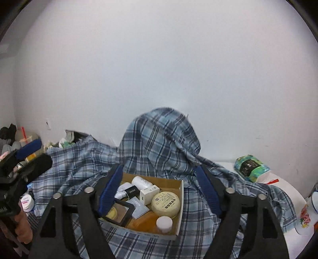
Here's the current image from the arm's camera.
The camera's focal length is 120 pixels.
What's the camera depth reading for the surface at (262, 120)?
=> About 15.3 in.
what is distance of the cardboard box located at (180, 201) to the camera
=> About 10.4 in.
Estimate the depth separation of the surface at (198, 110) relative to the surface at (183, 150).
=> About 4.4 in.
